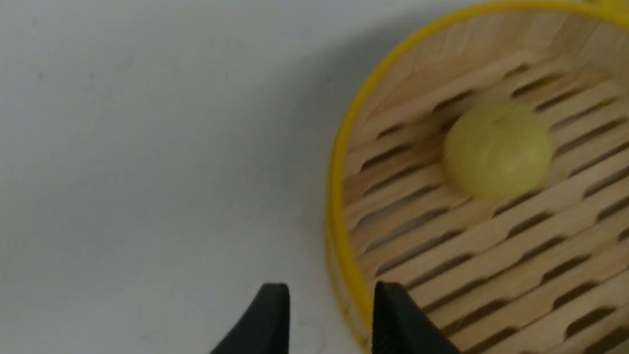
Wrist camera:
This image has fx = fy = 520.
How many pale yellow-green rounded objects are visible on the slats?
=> Only one.
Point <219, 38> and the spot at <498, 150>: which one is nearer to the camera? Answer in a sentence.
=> In this photo, of point <219, 38> and the spot at <498, 150>, the one closer to the camera is the spot at <498, 150>.
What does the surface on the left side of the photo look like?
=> It is a plain, smooth, light grey surface.
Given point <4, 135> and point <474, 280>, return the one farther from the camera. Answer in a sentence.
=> Seen from the camera, of point <4, 135> and point <474, 280> the further one is point <4, 135>.
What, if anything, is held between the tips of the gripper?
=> Nothing is held.
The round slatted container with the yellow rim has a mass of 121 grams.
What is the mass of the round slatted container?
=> The round slatted container has a mass of 121 grams.
